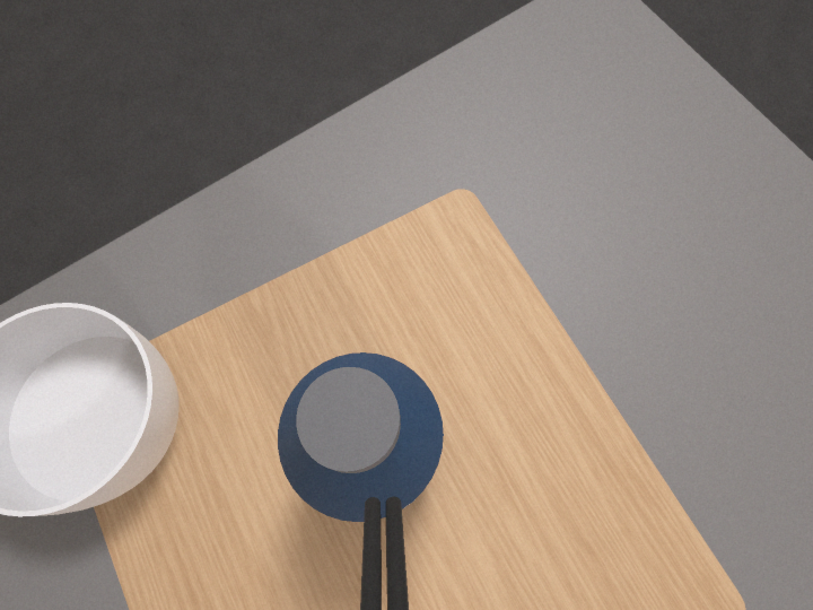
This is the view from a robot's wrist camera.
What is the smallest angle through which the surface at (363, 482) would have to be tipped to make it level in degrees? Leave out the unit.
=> 58
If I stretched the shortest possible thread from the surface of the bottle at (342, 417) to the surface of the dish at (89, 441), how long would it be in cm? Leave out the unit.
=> 7
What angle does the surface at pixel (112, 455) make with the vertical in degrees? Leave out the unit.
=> 90
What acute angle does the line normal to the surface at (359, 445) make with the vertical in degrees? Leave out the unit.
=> 0
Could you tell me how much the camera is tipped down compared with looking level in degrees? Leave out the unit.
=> 71
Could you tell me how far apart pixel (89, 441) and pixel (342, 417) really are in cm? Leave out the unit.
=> 20
